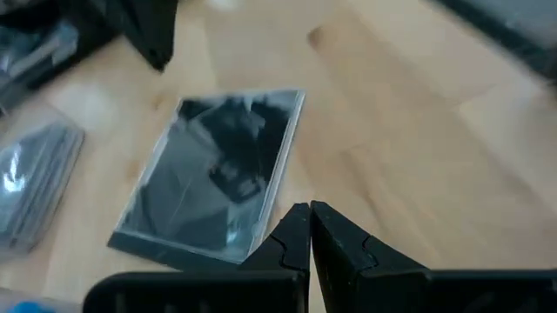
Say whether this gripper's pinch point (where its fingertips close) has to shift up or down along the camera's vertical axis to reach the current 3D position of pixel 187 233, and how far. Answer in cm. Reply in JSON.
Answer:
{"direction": "down", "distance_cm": 2.9}

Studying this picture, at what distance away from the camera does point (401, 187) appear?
14.4 cm

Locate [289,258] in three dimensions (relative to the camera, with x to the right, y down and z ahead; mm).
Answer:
(2, 22, 63)

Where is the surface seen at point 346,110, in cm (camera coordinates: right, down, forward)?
(4.2, -3.1, 18.1)

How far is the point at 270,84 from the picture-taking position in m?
0.223

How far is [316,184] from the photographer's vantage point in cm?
16.5

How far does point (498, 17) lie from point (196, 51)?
0.256m

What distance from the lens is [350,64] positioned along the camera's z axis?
0.651 ft

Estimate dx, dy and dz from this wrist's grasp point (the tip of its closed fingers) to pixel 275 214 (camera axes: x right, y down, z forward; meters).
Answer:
(-0.013, 0.013, 0.057)

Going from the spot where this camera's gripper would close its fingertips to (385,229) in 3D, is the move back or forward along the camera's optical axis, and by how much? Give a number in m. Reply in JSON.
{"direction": "forward", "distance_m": 0.028}

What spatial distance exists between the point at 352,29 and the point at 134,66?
10.48 inches

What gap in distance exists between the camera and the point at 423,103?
0.161 m

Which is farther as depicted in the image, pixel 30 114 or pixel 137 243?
pixel 30 114

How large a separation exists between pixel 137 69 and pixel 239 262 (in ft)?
0.927

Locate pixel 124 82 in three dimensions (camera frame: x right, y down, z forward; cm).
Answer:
(-18.5, -9.2, 33.2)

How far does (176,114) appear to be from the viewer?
256mm

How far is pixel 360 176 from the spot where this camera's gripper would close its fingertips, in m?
0.058

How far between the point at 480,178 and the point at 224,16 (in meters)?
0.289

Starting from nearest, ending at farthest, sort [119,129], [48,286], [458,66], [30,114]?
1. [458,66]
2. [48,286]
3. [119,129]
4. [30,114]

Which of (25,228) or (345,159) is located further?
(25,228)

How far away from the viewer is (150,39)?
0.143 m

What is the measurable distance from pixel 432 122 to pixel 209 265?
152 millimetres

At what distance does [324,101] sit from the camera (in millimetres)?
192

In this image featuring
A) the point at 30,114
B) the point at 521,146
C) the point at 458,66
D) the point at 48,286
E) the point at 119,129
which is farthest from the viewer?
the point at 30,114

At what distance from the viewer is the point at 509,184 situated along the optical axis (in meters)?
0.125

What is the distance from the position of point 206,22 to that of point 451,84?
267 millimetres

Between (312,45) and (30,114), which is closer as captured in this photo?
(312,45)
